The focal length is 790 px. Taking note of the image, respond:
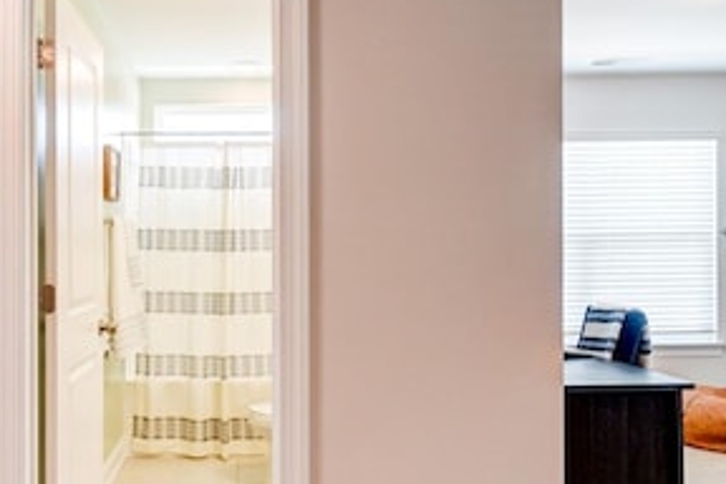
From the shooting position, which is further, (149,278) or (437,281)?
(149,278)

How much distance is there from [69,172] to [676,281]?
474cm

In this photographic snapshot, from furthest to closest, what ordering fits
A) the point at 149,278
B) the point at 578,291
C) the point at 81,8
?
the point at 578,291
the point at 149,278
the point at 81,8

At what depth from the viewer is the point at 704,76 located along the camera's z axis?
6040mm

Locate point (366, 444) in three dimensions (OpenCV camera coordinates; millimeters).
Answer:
(1, 565, 2199)

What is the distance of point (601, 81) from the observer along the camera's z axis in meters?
5.97

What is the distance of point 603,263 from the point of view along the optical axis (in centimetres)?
595

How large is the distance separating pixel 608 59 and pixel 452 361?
3802 mm

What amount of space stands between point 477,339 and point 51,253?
1.26 metres

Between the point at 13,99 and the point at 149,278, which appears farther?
the point at 149,278

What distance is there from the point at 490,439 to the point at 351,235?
684 millimetres

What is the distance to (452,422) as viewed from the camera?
7.33ft

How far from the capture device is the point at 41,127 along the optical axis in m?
2.19

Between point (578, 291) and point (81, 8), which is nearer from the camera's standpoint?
point (81, 8)

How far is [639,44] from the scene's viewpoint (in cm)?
513

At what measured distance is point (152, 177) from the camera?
431 centimetres

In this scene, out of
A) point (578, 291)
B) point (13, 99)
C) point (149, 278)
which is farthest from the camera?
point (578, 291)

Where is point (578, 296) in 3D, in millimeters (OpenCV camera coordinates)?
(1498, 394, 5921)

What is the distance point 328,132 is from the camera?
7.20 feet

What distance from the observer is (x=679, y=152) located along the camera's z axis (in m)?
6.01

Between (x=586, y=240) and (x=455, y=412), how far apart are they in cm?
398

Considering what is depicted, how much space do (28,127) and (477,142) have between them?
49.1 inches

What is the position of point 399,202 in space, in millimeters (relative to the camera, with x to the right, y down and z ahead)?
(90, -107, 2221)
